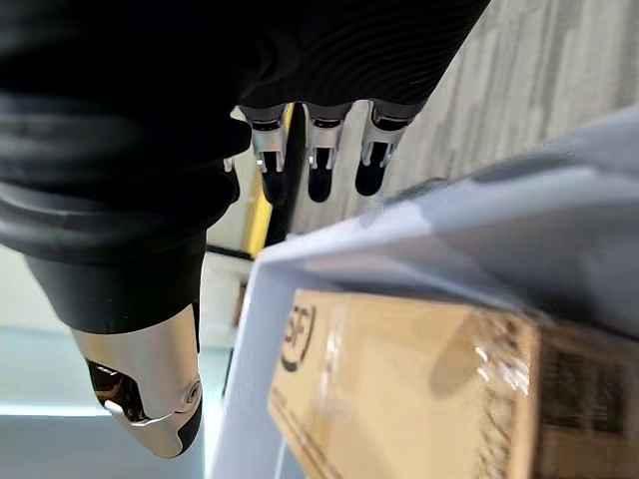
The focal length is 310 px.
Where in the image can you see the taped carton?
(399, 379)

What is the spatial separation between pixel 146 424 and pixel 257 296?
0.23m

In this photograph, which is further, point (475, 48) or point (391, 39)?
point (475, 48)

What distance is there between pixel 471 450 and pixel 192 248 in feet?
0.34

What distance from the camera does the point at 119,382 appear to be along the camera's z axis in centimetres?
7.5

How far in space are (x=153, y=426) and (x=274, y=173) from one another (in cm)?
12.3

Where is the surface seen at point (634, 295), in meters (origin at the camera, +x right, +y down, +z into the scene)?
(0.108, 0.013, 0.101)

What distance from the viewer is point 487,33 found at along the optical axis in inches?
24.96

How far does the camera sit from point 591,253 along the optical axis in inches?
3.66

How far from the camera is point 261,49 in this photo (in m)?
0.06

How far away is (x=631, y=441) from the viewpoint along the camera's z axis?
0.322 feet

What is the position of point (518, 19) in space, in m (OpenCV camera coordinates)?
(0.393, -0.437, 0.571)

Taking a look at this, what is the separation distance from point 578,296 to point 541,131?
0.53 meters

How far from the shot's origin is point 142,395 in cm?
7.9

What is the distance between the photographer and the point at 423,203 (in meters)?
0.12

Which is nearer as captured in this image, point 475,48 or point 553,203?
point 553,203

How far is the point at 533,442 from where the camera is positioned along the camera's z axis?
8.6 centimetres

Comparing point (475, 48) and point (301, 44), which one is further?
point (475, 48)
